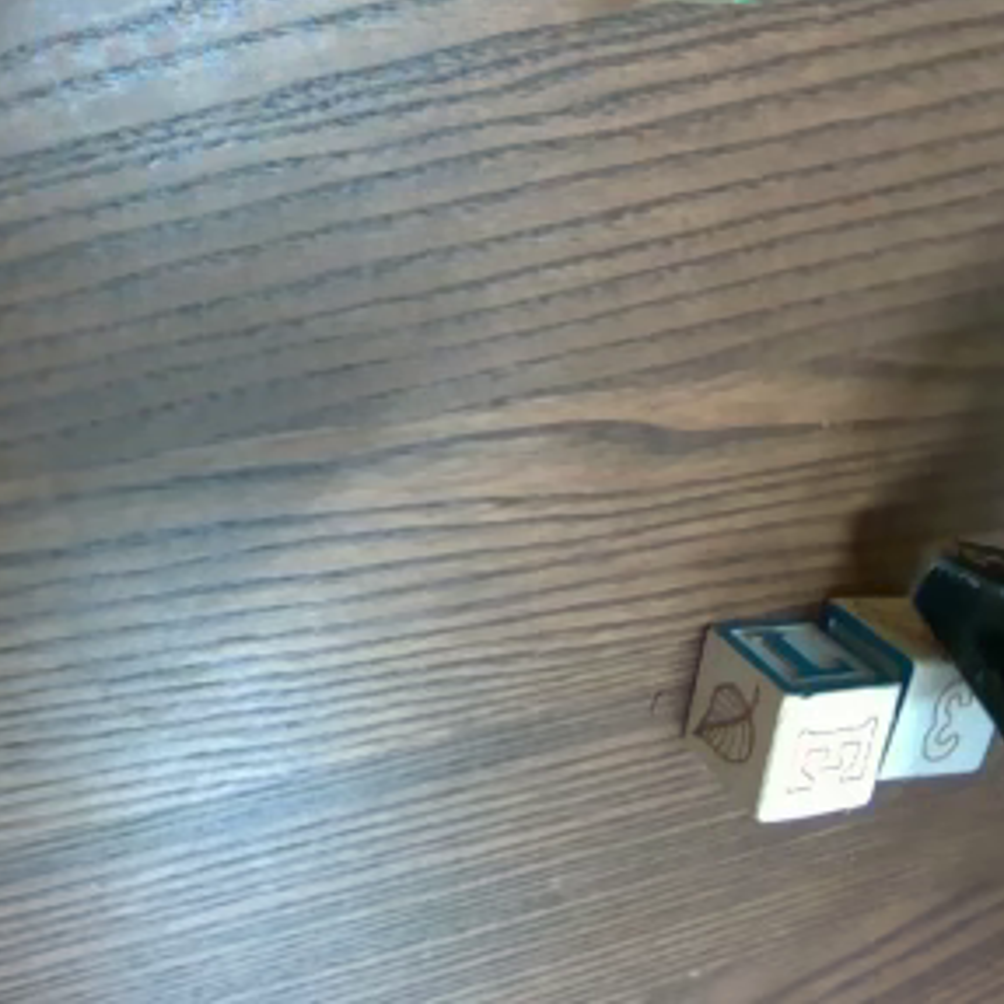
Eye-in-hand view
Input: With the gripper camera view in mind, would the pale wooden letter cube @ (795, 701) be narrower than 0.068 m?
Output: Yes.
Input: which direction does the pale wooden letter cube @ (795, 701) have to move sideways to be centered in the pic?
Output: left
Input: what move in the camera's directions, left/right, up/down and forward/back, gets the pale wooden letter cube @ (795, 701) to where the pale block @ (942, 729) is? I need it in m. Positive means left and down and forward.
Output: (-0.038, 0.012, 0.019)
